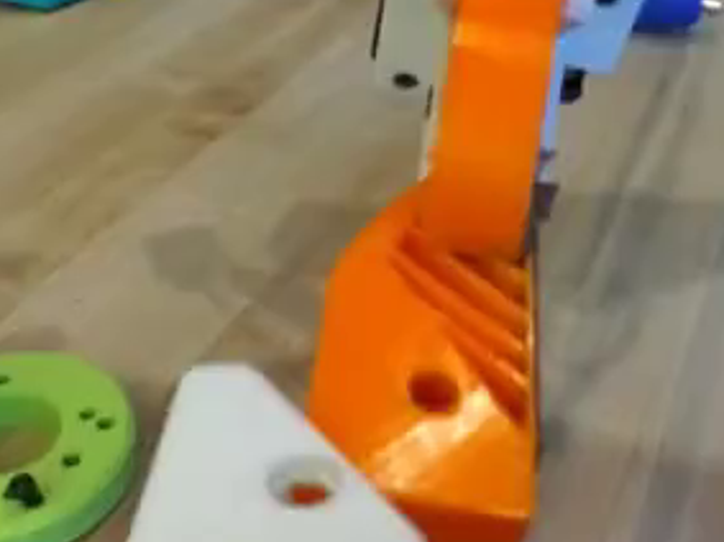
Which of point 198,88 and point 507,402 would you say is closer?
point 507,402

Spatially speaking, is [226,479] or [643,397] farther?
[643,397]

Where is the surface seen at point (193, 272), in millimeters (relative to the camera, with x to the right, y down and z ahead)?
(-80, 0, 450)

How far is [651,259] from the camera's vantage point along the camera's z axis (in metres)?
0.467

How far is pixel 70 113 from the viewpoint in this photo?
22.10 inches

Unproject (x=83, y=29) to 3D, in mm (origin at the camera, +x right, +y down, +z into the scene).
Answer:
(-190, -166, 647)

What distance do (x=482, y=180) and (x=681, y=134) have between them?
1.449ft

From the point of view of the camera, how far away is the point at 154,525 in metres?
0.104

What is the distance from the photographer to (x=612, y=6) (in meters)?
0.237

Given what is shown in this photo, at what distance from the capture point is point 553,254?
0.469 metres

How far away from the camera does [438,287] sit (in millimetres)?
166

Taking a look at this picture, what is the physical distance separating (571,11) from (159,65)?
0.471 metres

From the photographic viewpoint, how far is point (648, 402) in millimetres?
391

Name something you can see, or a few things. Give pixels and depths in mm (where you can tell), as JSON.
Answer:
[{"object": "bare white holder", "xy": [249, 520], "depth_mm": 104}, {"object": "screwdriver", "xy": [663, 8]}]

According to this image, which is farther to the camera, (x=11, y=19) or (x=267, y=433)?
(x=11, y=19)

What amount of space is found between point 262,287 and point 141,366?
0.070 metres

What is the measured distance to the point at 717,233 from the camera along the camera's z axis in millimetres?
486

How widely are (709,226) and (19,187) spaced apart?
14.47 inches
